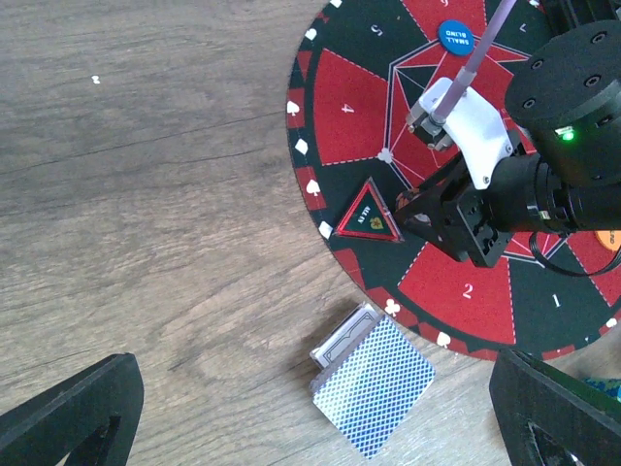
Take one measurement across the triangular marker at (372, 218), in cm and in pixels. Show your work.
Real size ≈ 6.0 cm
Endpoints: (351, 205), (403, 238)
Size in pixels = sqrt((403 - 351)^2 + (238 - 205)^2) = 62 px
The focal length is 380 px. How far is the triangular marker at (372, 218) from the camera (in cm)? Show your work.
Depth = focal length * real size / size in pixels = 380 * 6.0 / 62 = 36.8 cm
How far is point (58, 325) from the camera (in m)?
0.278
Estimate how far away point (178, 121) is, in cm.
34.1
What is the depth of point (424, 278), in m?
0.367
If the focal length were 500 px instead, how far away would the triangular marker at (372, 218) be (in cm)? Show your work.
Depth = focal length * real size / size in pixels = 500 * 6.0 / 62 = 48.4 cm
